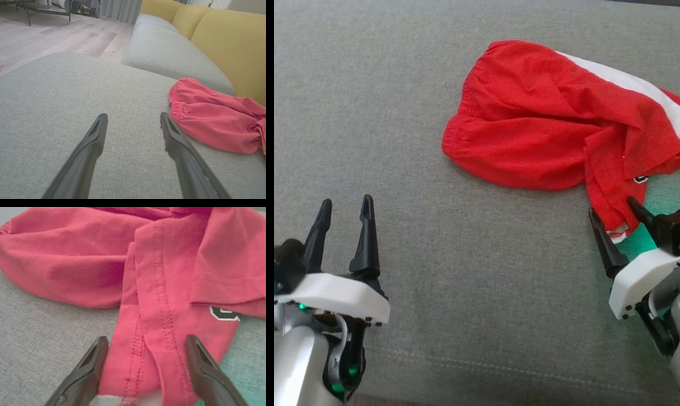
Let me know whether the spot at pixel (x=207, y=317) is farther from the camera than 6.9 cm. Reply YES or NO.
YES

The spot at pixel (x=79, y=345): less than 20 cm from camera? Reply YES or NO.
YES

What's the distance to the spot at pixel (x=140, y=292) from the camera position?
11.4 cm

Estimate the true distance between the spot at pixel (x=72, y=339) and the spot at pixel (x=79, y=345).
0.8 cm

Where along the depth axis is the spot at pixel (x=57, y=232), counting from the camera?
15.7 cm

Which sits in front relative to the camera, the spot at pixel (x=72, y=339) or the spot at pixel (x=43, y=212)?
The spot at pixel (x=72, y=339)

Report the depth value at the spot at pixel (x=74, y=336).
13.2 cm

